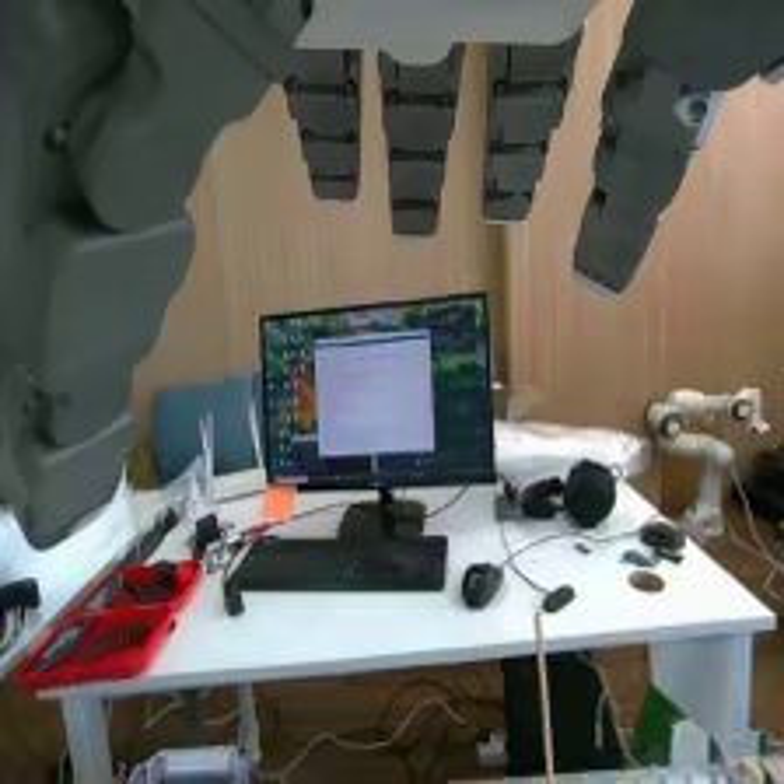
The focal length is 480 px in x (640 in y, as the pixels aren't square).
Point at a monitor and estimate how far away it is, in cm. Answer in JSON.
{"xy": [383, 397], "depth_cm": 111.1}
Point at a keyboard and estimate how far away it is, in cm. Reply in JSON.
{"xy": [271, 561], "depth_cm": 102.8}
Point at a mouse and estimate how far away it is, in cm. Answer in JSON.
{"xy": [484, 582], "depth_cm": 85.1}
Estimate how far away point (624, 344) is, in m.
2.59
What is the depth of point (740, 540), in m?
2.50
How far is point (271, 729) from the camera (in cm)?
173.3
